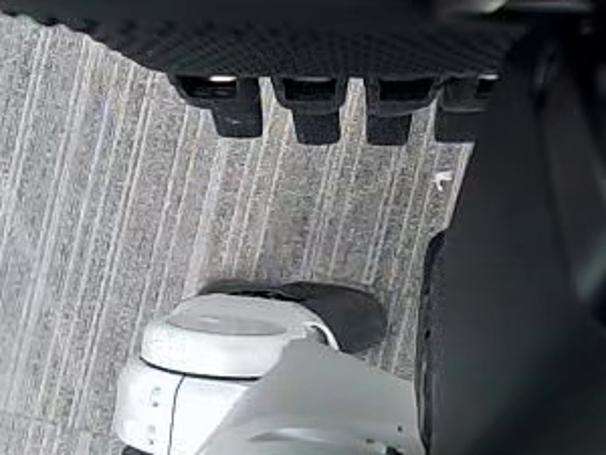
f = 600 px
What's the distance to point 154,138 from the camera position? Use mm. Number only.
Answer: 631
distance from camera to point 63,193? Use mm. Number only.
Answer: 637
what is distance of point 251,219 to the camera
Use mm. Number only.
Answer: 624
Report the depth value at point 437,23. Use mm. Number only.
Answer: 56
